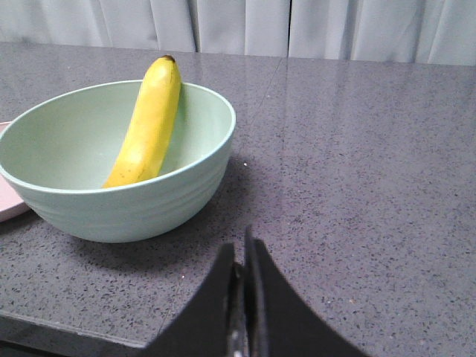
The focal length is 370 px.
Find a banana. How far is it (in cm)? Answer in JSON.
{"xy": [139, 160], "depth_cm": 34.8}
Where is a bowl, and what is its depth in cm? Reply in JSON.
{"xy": [60, 148], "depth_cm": 36.7}
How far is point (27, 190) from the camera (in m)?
0.251
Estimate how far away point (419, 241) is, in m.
0.324
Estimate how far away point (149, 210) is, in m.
0.263
